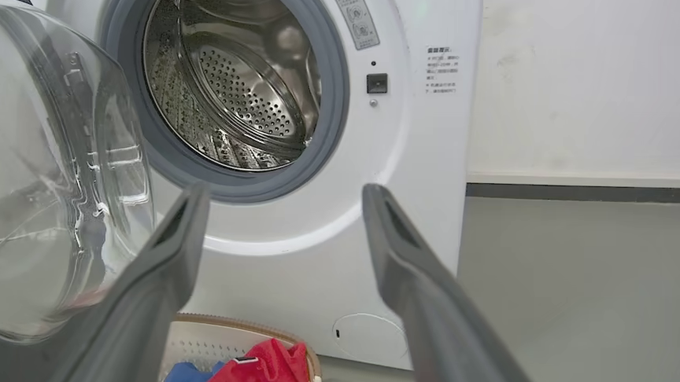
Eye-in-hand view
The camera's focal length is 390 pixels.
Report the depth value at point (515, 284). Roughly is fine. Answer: About 858mm
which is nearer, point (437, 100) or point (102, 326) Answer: Point (102, 326)
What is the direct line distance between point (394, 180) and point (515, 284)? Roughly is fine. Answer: About 517mm
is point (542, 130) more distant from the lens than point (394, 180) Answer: Yes
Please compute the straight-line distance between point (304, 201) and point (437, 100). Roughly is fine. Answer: About 221mm
